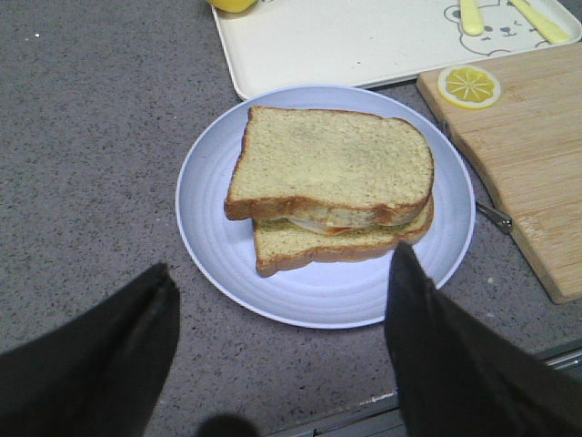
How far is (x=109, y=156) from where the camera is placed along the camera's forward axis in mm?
403

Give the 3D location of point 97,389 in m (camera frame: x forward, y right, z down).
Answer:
(0.074, -0.032, 0.031)

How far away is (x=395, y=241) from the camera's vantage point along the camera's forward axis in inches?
12.68

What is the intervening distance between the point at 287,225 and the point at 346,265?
0.053 meters

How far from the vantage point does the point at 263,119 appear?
1.159 ft

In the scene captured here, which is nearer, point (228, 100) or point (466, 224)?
point (466, 224)

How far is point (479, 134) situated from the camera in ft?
1.266

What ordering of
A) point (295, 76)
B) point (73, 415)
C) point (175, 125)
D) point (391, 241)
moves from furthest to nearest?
1. point (295, 76)
2. point (175, 125)
3. point (391, 241)
4. point (73, 415)

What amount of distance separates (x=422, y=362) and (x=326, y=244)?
0.743 ft

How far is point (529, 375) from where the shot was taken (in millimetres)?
70

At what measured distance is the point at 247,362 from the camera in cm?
29.7

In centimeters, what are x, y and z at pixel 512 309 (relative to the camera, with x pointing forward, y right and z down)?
(31.4, 15.4, 7.7)

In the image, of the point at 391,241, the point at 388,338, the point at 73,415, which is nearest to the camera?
the point at 73,415

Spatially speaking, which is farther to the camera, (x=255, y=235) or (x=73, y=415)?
(x=255, y=235)

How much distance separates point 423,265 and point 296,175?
0.376ft

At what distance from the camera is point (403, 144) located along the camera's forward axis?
1.094 feet

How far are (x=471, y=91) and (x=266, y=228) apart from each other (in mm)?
235

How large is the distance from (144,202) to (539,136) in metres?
0.340

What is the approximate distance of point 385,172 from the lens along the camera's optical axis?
0.311 m

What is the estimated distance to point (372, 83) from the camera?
43.6 cm

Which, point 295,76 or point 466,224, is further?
point 295,76

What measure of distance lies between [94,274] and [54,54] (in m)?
0.285

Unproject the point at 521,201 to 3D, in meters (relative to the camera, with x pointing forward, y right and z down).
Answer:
(0.345, 0.176, 0.003)
